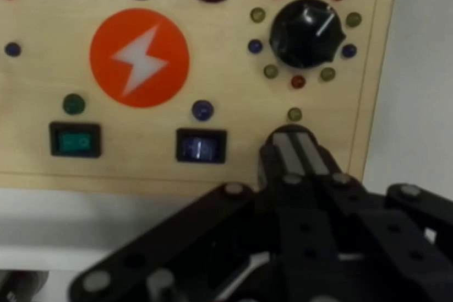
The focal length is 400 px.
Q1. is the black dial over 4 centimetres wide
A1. no

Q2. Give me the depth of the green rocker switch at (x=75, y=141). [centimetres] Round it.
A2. ~17 centimetres

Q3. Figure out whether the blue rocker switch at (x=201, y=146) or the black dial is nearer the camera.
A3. the black dial

